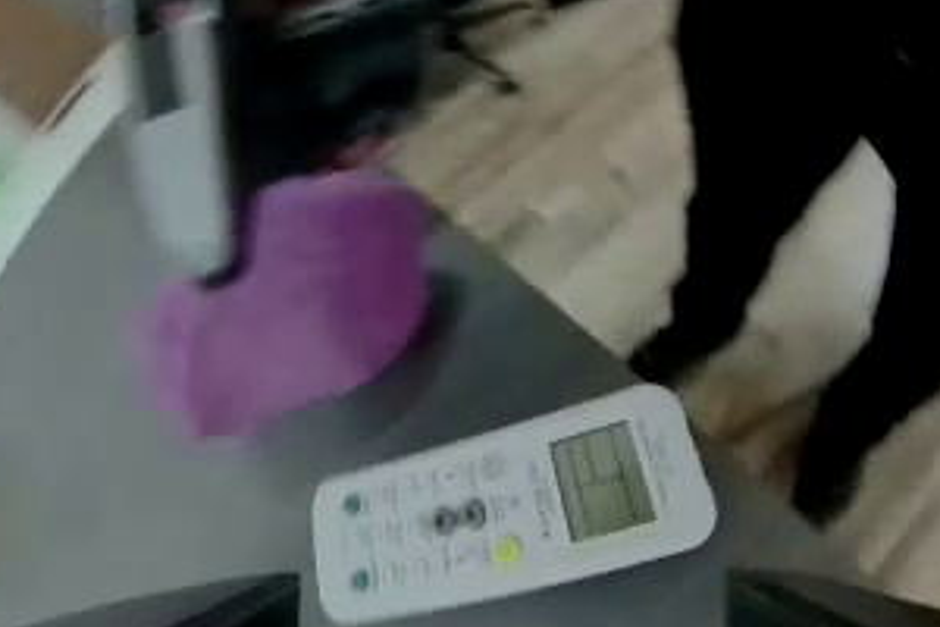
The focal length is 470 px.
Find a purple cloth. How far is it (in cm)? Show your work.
Location: (302, 337)
Edges: (244, 257), (364, 381)
Apparent size = √((364 − 244)² + (381 − 257)²) = 173 px
Physical size ≈ 5.4 cm
Depth = focal length × physical size ÷ apparent size = 470 × 5.4 ÷ 173 = 14.7 cm
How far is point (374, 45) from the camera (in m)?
0.145
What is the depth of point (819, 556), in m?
0.119
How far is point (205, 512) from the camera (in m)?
0.201
